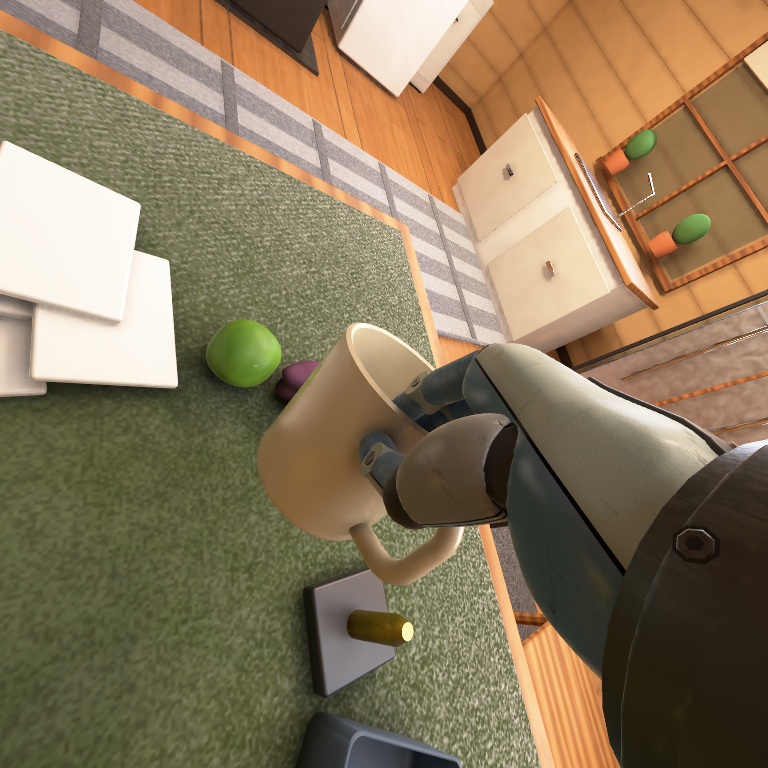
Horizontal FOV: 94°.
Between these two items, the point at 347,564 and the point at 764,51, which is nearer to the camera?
the point at 347,564

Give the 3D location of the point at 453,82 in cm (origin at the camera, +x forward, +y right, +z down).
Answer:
(406.3, 78.9, -342.2)

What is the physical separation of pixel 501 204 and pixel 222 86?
1.98 m

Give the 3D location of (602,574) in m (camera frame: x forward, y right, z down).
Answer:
(0.048, 0.029, 0.025)

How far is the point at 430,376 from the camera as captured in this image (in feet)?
0.46

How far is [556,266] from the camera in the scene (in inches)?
94.28

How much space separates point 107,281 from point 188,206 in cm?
15.6

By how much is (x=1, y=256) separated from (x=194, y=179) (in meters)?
0.23

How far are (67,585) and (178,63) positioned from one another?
2104 mm

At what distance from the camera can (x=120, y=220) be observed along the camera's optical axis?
310mm

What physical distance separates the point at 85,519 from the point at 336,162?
226.9 centimetres

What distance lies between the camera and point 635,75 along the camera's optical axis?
307.0 cm

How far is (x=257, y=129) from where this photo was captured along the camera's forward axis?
1.71 metres

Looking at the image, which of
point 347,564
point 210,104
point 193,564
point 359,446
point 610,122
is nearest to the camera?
point 359,446

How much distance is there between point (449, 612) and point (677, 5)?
4723 millimetres

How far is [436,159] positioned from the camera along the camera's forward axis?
10.463 feet

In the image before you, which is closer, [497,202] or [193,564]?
[193,564]

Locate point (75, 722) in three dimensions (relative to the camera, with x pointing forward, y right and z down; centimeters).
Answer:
(20.9, -18.0, 19.8)

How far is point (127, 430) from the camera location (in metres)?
0.28

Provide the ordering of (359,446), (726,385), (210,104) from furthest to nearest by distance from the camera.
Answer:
(726,385)
(210,104)
(359,446)

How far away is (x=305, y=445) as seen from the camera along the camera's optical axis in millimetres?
172

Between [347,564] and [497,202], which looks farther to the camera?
[497,202]

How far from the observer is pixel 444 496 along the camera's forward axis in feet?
0.27
